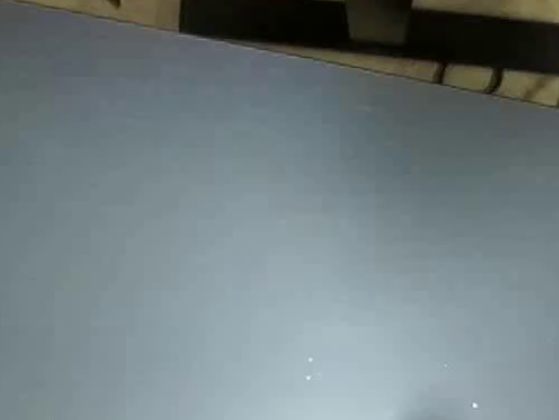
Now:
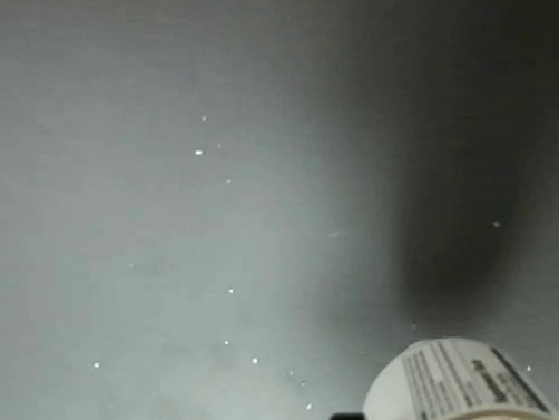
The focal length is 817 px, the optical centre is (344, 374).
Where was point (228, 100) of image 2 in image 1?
[325, 350]
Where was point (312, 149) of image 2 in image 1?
[371, 372]
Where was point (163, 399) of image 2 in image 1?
out of view
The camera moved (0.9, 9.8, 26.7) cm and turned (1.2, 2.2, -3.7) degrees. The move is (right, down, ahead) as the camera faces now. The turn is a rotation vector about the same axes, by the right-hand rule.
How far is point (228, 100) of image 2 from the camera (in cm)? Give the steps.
In image 1: (325, 350)
Lens distortion: small
With the camera's turn undone = (325, 350) rotated by (-1.2, -2.2, 3.7) degrees = (295, 365)
Parallax in y = 365 - 100 = 265 px
Pixels from centre = 365 - 374 = -9 px
Depth = (focal length * move down - pixels from centre * move ahead) / parallax = (817 * 9.8 - (-9) * 26.7) / 265 = (8006.6 - (-240.3)) / 265 = 8246.9 / 265 = 31.1 cm
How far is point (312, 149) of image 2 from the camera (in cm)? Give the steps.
In image 1: (371, 372)
Lens distortion: small
With the camera's turn undone = (371, 372) rotated by (-1.2, -2.2, 3.7) degrees = (339, 390)
Parallax in y = 390 - 149 = 241 px
Pixels from centre = 390 - 374 = 16 px
Depth = (focal length * move down - pixels from centre * move ahead) / parallax = (817 * 9.8 - 16 * 26.7) / 241 = (8006.6 - 427.2) / 241 = 7579.4 / 241 = 31.4 cm
